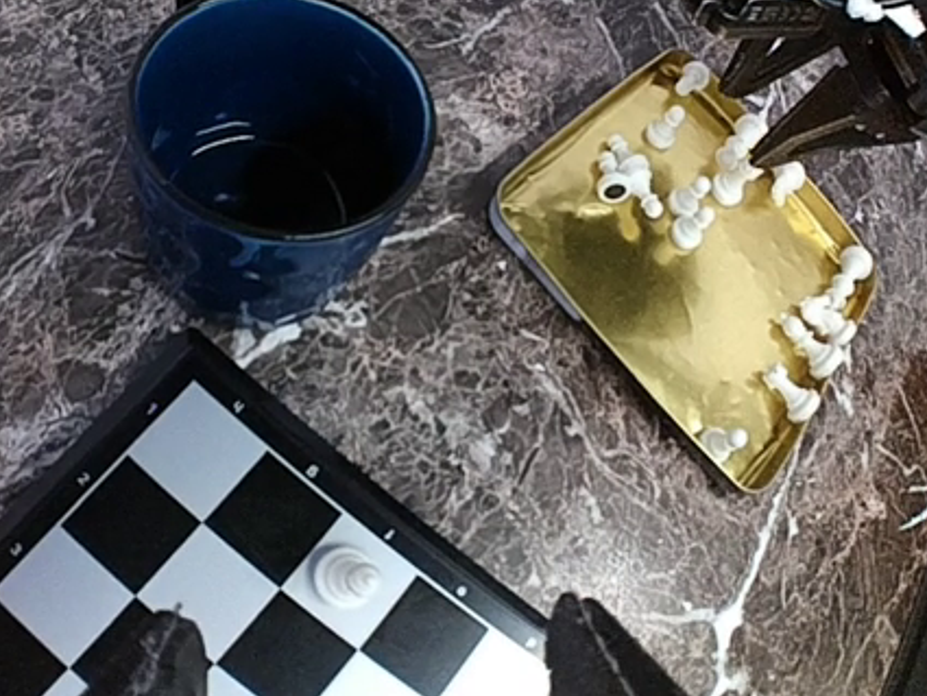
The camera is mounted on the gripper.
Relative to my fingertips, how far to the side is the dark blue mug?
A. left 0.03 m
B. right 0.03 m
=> A
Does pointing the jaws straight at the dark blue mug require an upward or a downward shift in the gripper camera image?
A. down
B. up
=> B
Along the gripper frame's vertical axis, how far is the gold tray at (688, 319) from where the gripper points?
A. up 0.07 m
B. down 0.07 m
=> B
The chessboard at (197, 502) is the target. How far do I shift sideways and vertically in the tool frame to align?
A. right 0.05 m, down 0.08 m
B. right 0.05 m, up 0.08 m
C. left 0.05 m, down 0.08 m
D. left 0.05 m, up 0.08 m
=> C
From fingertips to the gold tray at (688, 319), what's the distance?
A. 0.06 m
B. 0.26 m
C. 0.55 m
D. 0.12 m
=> B
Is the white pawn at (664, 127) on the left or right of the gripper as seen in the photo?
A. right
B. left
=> A
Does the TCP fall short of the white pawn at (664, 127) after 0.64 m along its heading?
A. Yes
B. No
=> B
